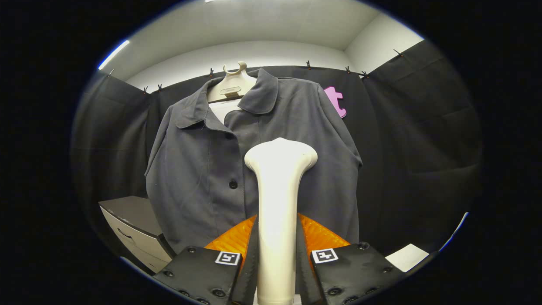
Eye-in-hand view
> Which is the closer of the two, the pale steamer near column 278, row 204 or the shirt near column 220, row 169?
The pale steamer
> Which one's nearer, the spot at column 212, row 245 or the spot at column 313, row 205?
The spot at column 212, row 245
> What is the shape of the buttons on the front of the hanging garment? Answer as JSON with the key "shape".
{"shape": "round"}
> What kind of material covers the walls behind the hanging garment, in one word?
Fabric
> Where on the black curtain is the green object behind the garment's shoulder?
The object behind the garment's shoulder, on the right side, is purple rather than green.
